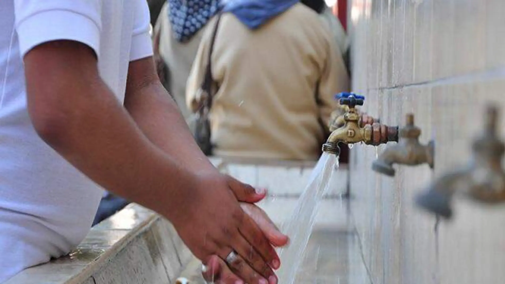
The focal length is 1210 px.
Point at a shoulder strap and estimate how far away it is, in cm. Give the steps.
Pixel: (208, 68)
Edge pixels: (206, 106), (217, 13)
Size in pixels = √((217 - 206)² + (106 - 13)²) = 94 px
Real size ≈ 25.5 cm
Depth = focal length · real size / size in pixels = 1210 · 25.5 / 94 = 328.2 cm
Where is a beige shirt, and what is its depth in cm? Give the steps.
Pixel: (271, 85)
Edge pixels: (233, 155), (310, 9)
Size in pixels = √((310 - 233)² + (155 - 9)²) = 165 px
Real size ≈ 43.5 cm
Depth = focal length · real size / size in pixels = 1210 · 43.5 / 165 = 319.0 cm
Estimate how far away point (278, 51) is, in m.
3.132
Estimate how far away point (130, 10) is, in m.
1.446
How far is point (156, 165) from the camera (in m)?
1.208
